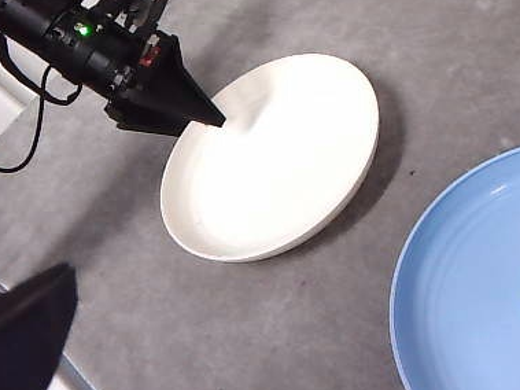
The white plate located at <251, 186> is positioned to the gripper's left.
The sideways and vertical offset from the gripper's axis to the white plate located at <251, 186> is 2 inches to the left and 6 inches down.
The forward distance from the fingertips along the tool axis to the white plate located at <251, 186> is 14 inches.
